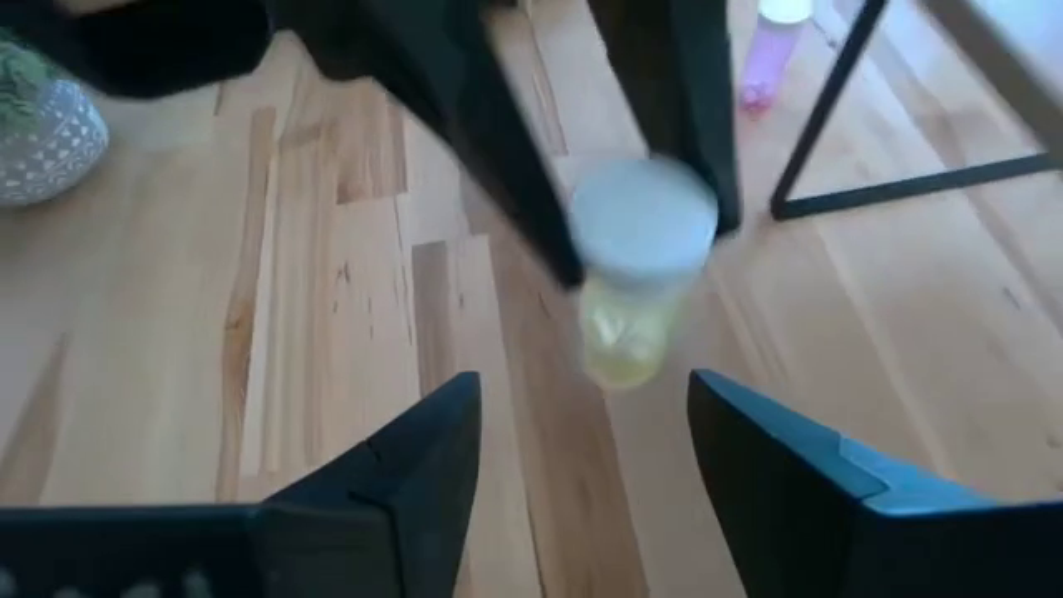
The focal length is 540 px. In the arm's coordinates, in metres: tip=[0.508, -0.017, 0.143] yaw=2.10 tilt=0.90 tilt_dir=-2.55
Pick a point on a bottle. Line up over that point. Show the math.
Bottle: pixel (633, 273)
Spot straight below the gripper: (594, 514)
Error right in the picture ≈ 0.007 m
Error up in the picture ≈ 0.013 m
Picture right, in the arm's axes = (cos(yaw), sin(yaw)) = (cos(2.10), sin(2.10)) = (-0.505, 0.863)
Picture up, in the arm's axes = (-sin(yaw), cos(yaw)) = (-0.863, -0.505)
Move = error right * picture right + error up * picture up = 0.007 * (-0.505, 0.863) + 0.013 * (-0.863, -0.505) = (-0.015, -0.001) m
Goal = tip + move = (0.508, -0.017) + (-0.015, -0.001) = (0.493, -0.018) m
Length of the move = sqrt((-0.015)^2 + (-0.001)^2) = 0.015 m
Lined up before moving (within 0.02 m)? 0.015 < 0.02, so yes
